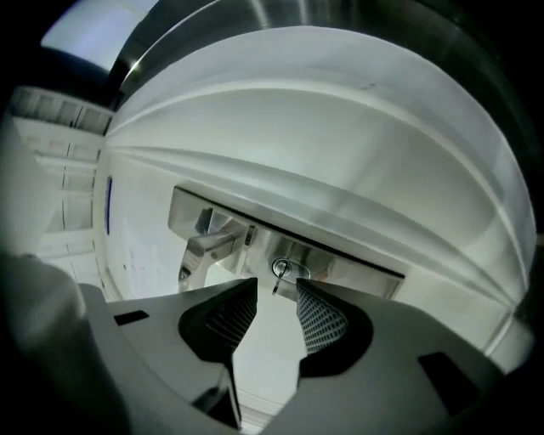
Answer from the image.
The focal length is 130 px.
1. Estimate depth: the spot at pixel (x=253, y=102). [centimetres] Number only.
8.8
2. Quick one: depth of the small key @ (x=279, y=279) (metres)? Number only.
0.123
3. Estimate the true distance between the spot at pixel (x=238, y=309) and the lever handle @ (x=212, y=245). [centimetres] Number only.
5.4
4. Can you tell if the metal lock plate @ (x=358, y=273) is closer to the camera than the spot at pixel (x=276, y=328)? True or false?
true
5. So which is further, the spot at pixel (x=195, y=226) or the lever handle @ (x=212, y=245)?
spot at pixel (x=195, y=226)
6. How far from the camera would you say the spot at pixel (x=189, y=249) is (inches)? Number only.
3.5
